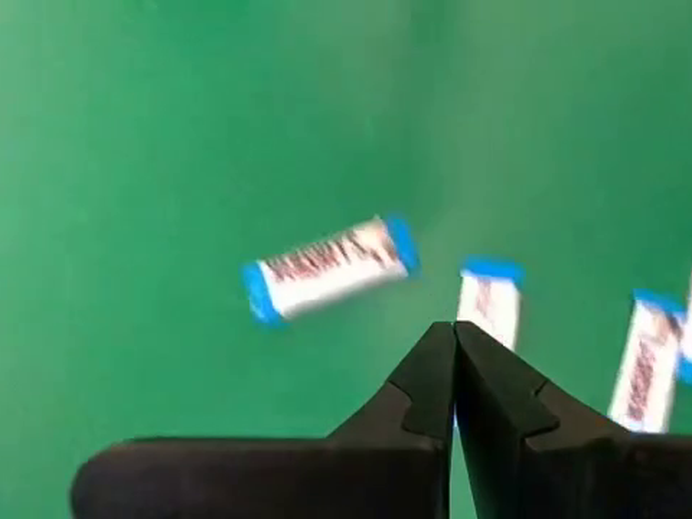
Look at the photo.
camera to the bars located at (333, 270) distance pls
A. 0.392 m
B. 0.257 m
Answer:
B
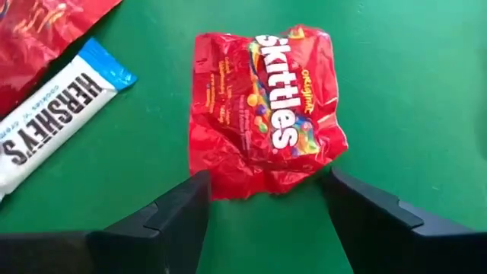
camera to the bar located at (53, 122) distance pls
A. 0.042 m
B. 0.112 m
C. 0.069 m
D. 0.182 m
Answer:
B
